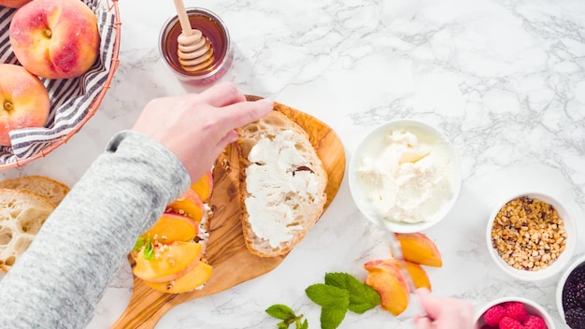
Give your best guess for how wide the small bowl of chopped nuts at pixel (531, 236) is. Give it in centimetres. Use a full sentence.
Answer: Width-wise, the small bowl of chopped nuts at pixel (531, 236) comes in at 8.5 cm.
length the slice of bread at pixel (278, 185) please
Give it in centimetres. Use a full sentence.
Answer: The actual length of the slice of bread at pixel (278, 185) is close to 13.4 cm.
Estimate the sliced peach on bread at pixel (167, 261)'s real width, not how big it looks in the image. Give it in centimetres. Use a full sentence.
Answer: The real width of the sliced peach on bread at pixel (167, 261) is roughly 3.4 cm.
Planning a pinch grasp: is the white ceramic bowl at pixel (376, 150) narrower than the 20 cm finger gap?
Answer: Yes
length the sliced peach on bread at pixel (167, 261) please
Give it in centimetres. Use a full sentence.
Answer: Based on the photo, the length of the sliced peach on bread at pixel (167, 261) is estimated at 6.6 cm.
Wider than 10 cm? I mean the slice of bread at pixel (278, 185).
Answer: No
